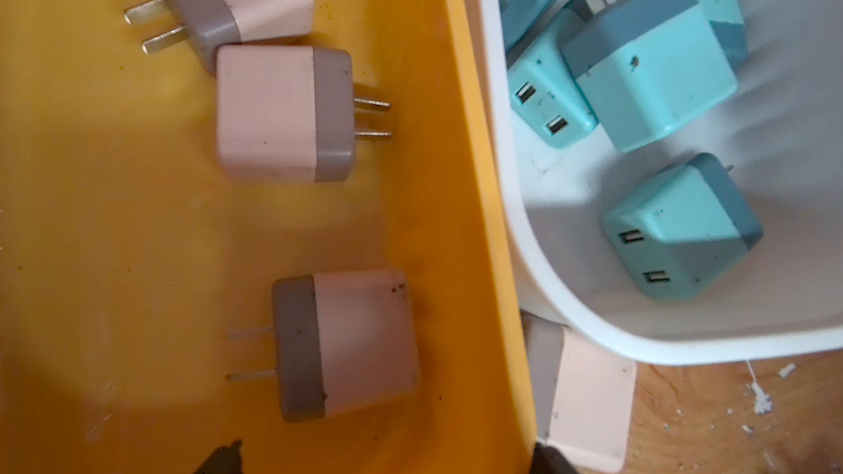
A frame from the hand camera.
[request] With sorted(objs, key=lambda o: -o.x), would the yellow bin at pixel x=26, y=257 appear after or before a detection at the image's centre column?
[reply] After.
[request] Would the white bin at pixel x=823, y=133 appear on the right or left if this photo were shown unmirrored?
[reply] Right.
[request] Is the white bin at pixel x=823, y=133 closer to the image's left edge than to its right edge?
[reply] No.
